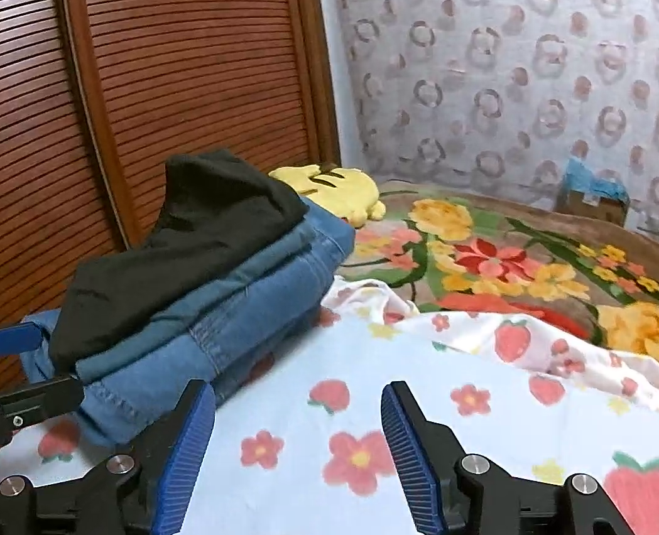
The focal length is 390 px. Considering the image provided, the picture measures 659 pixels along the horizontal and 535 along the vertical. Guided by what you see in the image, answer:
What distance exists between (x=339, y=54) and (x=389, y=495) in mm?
2261

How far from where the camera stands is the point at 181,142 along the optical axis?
0.855m

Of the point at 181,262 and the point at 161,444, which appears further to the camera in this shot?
the point at 181,262

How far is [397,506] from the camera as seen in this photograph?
8.91 inches

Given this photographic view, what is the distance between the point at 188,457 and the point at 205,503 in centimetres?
19.0

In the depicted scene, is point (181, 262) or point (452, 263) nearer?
point (181, 262)

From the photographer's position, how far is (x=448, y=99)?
186.1 cm

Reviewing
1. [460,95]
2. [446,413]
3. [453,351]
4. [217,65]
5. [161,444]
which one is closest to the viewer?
[161,444]

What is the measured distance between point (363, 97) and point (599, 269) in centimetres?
164.1

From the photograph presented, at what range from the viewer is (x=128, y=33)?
65.5 centimetres

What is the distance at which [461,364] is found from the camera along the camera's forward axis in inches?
13.16

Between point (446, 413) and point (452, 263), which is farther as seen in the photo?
point (452, 263)

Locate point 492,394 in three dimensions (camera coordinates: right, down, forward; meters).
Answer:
(0.136, 0.101, 0.300)

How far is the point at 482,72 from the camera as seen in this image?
5.529 feet

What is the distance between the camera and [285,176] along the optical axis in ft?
3.471

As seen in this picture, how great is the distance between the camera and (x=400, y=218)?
3.867 feet

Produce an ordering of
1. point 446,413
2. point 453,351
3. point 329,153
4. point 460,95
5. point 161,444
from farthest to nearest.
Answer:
point 460,95 → point 329,153 → point 453,351 → point 446,413 → point 161,444

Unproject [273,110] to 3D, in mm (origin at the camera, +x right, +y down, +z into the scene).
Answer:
(-154, -455, 1096)

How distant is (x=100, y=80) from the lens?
0.638m

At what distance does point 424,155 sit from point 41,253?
1914 millimetres

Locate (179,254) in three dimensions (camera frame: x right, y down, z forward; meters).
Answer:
(-0.115, -0.011, 0.296)

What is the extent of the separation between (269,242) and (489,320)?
0.468 meters
